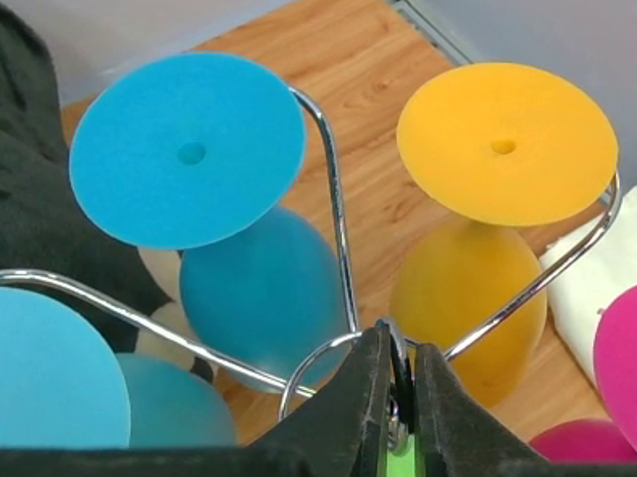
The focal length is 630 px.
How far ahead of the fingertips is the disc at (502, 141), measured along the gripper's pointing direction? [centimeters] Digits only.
9.3

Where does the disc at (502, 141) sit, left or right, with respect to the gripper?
right

